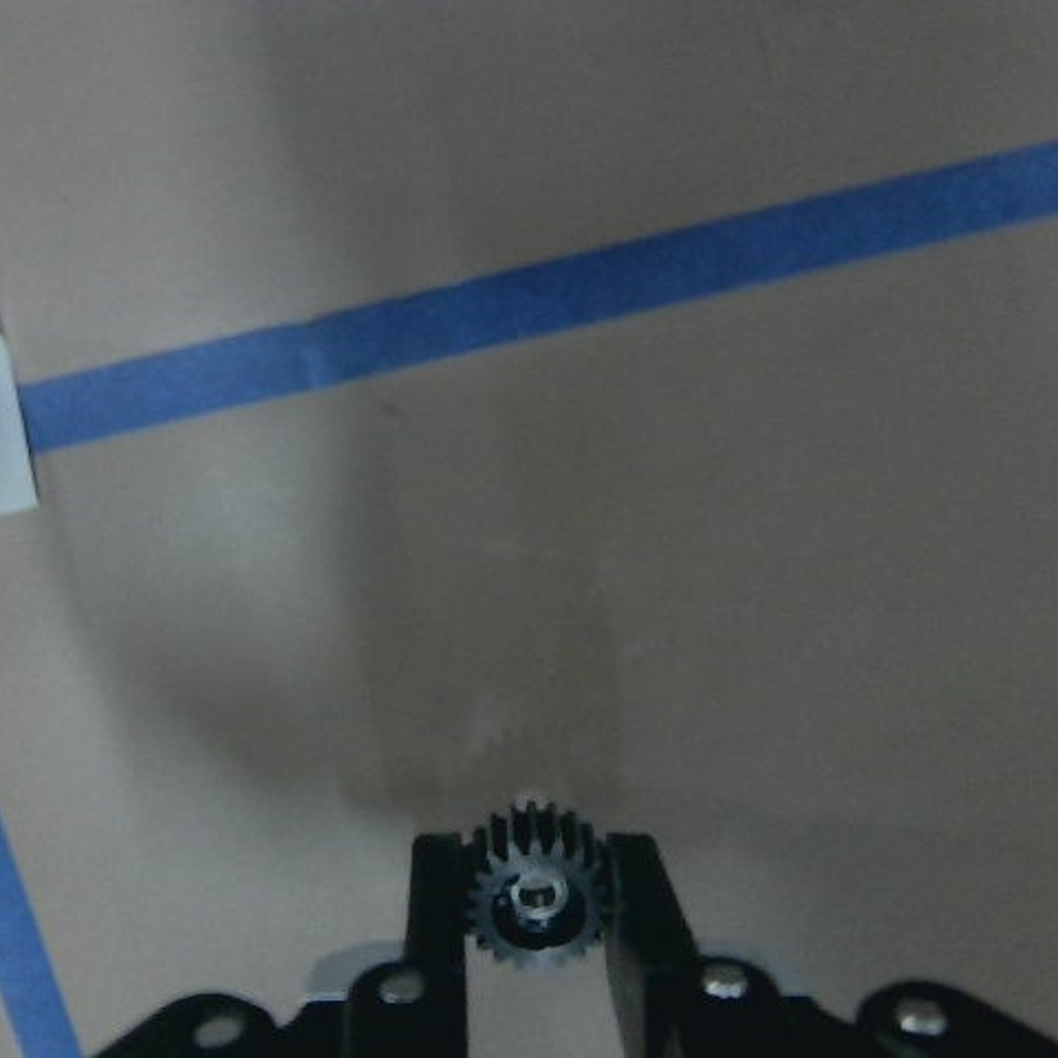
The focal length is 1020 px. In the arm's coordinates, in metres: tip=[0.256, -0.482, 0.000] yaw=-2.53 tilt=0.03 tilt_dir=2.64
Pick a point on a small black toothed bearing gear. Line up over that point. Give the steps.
Small black toothed bearing gear: pixel (538, 904)
Where the gripper would land: (532, 899)
Error right in the picture ≈ 0.000 m
Error up in the picture ≈ 0.005 m
Picture right, in the arm's axes = (cos(yaw), sin(yaw)) = (cos(-2.53), sin(-2.53)) = (-0.819, -0.574)
Picture up, in the arm's axes = (-sin(yaw), cos(yaw)) = (0.574, -0.819)
Move = error right · picture right + error up · picture up = 0.000 · (-0.819, -0.574) + 0.005 · (0.574, -0.819) = (0.003, -0.004) m
New position = tip + move = (0.256, -0.482) + (0.003, -0.004) = (0.259, -0.486) m
Length of the move = √(0.003² + (-0.004)²) = 0.005 m
Lined up before the move (within 0.02 m)? 0.005 < 0.02, so yes
